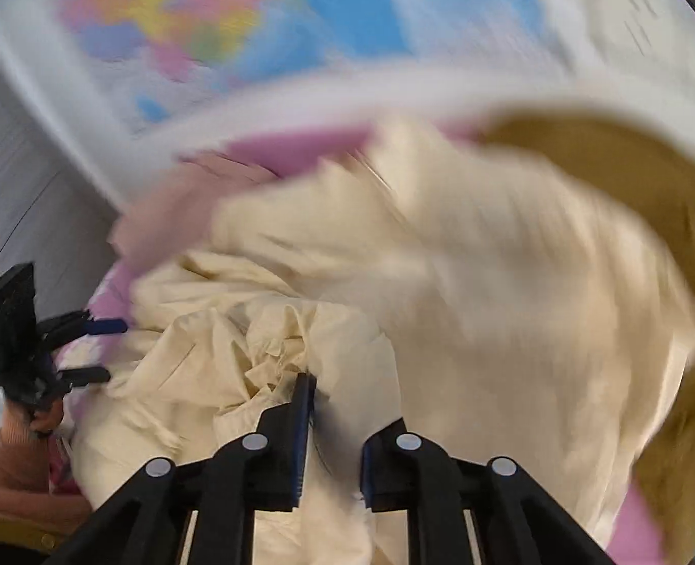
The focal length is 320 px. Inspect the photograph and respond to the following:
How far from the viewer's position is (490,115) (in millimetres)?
238

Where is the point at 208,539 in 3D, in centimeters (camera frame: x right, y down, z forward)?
(-2.6, 4.9, 4.1)

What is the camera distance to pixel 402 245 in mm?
241

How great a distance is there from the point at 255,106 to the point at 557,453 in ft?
1.673

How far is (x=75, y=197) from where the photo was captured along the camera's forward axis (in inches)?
39.13

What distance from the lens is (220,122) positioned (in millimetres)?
457

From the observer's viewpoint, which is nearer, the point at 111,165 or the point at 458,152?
the point at 458,152

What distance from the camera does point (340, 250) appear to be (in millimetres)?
272

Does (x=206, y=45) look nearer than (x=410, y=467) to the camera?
No

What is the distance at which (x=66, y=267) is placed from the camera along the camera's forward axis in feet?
3.413

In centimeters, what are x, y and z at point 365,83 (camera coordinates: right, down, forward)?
(2.4, -22.0, 29.5)

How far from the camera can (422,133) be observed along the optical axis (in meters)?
0.231

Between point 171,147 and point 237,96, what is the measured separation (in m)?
0.323

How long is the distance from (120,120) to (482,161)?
2.858ft

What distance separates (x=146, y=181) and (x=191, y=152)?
0.422 m

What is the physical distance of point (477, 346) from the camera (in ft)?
0.587

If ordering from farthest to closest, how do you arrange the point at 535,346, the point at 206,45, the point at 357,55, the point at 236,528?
the point at 206,45 > the point at 357,55 > the point at 535,346 > the point at 236,528
